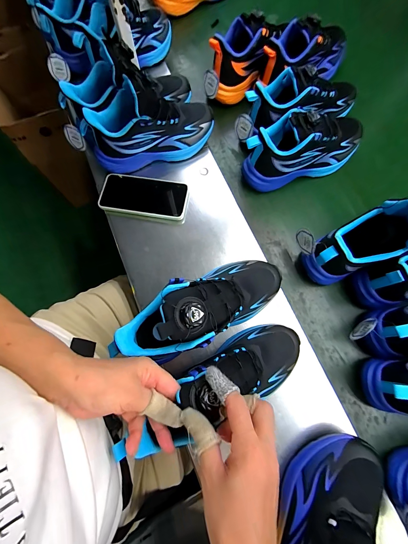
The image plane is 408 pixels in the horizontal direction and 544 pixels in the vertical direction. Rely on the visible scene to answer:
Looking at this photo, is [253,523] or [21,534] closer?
[21,534]

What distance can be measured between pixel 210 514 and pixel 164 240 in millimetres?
368

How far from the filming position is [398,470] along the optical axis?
0.341m

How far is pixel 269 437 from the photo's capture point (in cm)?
22.3

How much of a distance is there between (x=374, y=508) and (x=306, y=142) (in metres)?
0.508

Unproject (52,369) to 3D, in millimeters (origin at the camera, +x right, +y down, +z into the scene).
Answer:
(-136, 87, 220)

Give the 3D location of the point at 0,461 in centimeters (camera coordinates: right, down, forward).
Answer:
(-13.3, 12.3, 16.0)

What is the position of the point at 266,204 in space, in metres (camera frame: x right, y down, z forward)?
(0.126, -0.136, 0.497)

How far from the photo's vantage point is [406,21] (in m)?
0.727

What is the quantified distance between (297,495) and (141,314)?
0.307 m

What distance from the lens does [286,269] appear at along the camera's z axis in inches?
17.88

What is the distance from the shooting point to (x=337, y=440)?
32.9 centimetres

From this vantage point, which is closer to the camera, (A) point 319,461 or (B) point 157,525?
(A) point 319,461

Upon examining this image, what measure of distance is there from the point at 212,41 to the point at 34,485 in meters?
0.638

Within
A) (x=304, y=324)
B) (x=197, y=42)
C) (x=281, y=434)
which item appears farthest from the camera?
(x=197, y=42)

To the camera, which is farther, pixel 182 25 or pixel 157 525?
pixel 157 525

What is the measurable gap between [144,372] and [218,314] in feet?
0.373

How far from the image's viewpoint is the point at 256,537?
7.32 inches

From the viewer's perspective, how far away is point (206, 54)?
0.583 metres

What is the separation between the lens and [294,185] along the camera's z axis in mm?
503

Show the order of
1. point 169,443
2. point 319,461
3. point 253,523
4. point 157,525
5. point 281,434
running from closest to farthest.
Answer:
point 253,523
point 169,443
point 319,461
point 281,434
point 157,525

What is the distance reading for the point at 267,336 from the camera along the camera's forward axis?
0.346 metres

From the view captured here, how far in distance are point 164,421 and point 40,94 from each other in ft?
4.512
